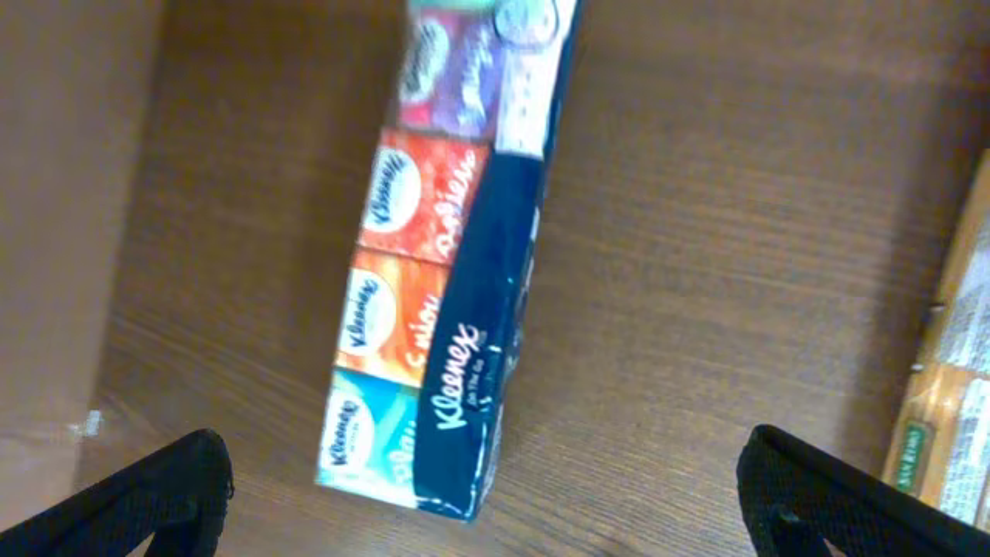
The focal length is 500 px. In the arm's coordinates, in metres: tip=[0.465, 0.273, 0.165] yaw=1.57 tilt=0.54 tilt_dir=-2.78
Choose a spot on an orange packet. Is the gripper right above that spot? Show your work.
Orange packet: pixel (396, 285)
Where the gripper would land: (562, 360)
Gap right in the image: about -0.064 m
Gap up in the image: about 0.036 m
Image right, in the arm's axes = (cos(yaw), sin(yaw)) = (cos(1.57), sin(1.57)) = (0.001, 1.000)
Image up, in the arm's axes = (-sin(yaw), cos(yaw)) = (-1.000, 0.001)
Move = gap right * image right + gap up * image up = -0.064 * (0.001, 1.000) + 0.036 * (-1.000, 0.001) = (-0.036, -0.064) m
Goal = tip + move = (0.465, 0.273) + (-0.036, -0.064) = (0.429, 0.209) m
Distance to move = sqrt((-0.036)^2 + (-0.064)^2) = 0.073 m
Lined up (within 0.02 m)? 0.073 >= 0.02, so no
